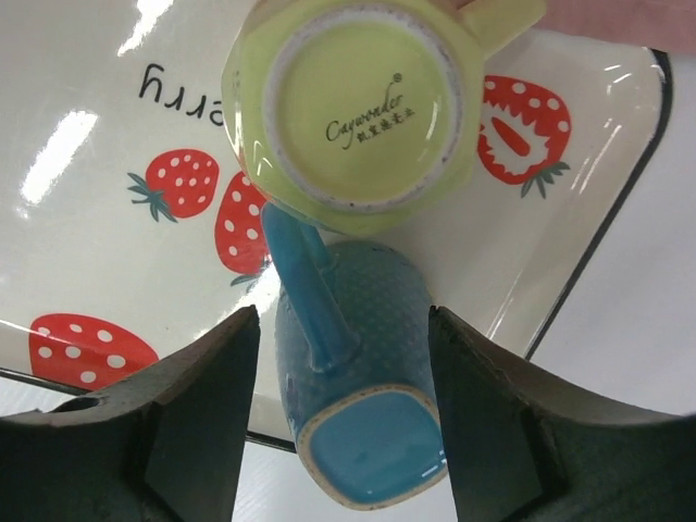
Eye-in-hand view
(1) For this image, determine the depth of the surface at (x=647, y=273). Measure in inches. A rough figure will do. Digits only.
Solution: 10
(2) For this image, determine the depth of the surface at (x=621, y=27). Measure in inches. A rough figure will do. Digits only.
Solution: 8
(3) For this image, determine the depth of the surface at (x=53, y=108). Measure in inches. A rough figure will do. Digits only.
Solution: 8
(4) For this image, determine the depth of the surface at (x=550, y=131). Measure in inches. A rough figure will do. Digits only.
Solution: 9
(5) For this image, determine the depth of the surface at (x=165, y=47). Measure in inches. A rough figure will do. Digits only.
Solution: 8
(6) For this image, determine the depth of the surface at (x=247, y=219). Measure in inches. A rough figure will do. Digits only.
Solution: 9
